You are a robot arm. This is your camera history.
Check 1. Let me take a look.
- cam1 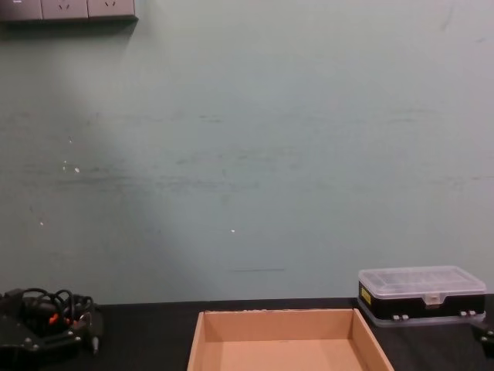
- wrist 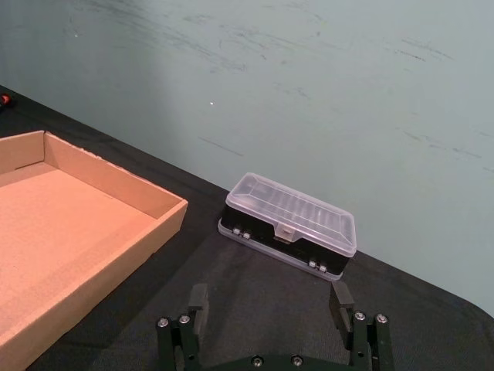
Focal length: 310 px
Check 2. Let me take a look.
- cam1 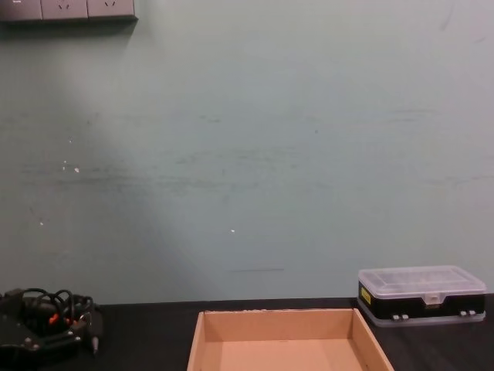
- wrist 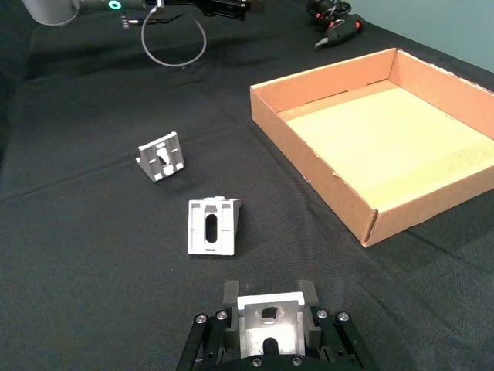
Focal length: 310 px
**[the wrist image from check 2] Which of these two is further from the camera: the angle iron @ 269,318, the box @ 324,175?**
box

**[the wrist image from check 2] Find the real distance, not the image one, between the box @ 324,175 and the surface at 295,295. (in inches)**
4.7

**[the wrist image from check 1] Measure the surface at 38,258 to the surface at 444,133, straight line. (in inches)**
25.6

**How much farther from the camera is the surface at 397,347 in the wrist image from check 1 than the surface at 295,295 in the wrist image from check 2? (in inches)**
5.9

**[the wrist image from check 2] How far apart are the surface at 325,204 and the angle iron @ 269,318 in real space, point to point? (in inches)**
4.9

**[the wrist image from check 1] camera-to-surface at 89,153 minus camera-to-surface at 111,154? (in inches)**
-3.5

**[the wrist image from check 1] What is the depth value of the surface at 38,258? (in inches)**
9.9

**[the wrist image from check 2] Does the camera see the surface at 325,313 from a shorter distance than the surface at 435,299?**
Yes

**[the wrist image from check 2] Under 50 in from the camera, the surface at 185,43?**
Yes

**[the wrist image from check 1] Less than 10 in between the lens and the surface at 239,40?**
No

